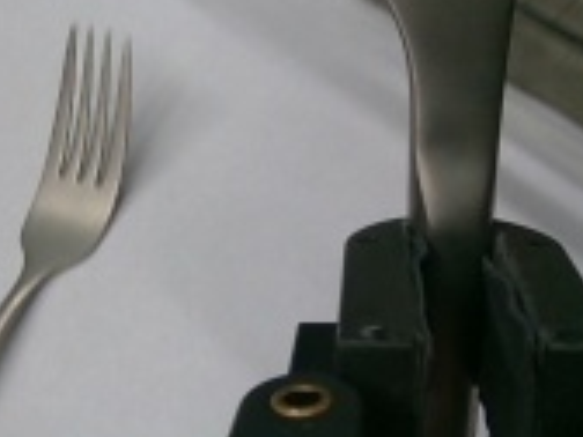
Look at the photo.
The spot at (501, 317) is it farther from camera than the spot at (19, 136)? Reply YES or NO. NO
The spot at (574, 195) is it farther from camera than the spot at (303, 379)? Reply YES or NO. YES
Depth reading at the spot at (126, 26)? roughly 23.5 cm
What depth would a depth sensor at the camera report for the spot at (91, 123)? roughly 21.8 cm
Is distance camera to the spot at (216, 71) smaller than 11 cm? Reply YES or NO. NO
If you stretched a string from the spot at (303, 379) straight to the spot at (501, 317), how long would it be? roughly 2.5 cm
Estimate, in the real 3D scene, the distance from the spot at (19, 136) to the spot at (91, 123). roughly 2.2 cm
